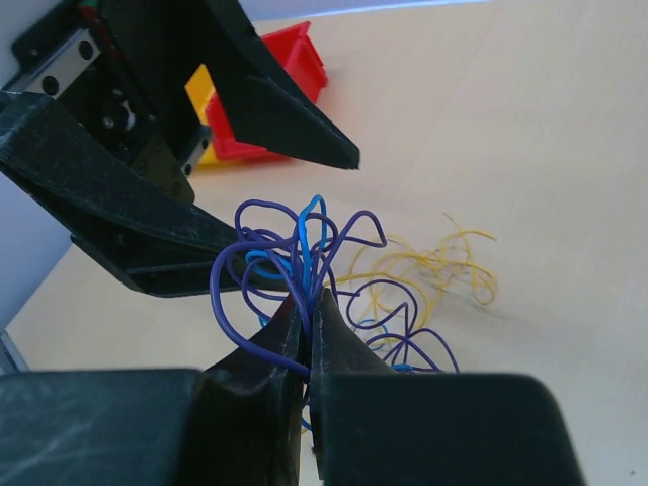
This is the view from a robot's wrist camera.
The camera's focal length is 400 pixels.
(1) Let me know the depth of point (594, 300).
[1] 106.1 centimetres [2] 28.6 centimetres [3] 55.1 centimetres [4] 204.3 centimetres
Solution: 2
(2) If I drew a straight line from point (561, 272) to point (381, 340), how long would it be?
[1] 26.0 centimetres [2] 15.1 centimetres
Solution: 2
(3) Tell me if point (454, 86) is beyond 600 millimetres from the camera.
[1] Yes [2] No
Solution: 2
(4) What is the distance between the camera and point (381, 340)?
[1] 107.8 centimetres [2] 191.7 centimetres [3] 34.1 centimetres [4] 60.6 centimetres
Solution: 3
